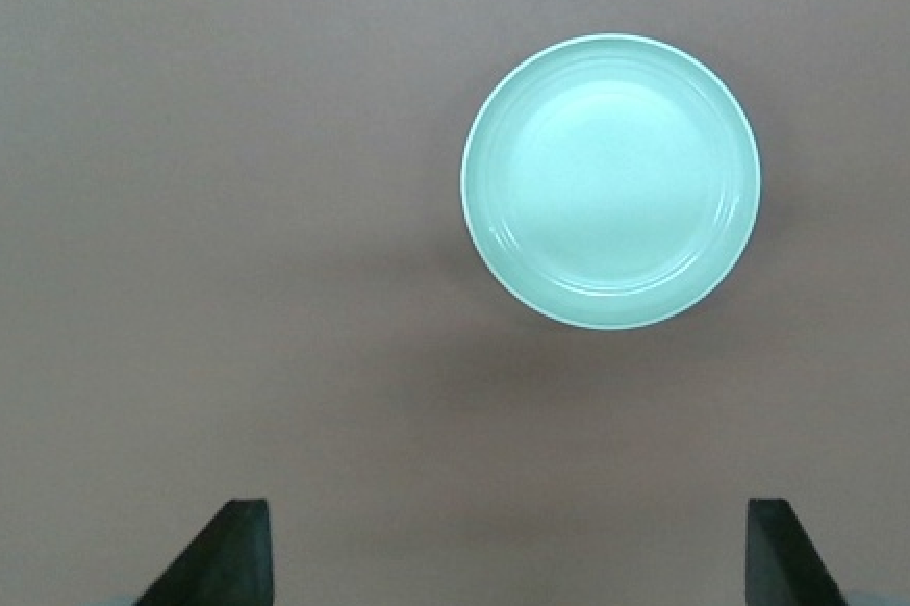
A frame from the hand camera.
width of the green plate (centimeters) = 19.6
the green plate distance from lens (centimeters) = 55.2
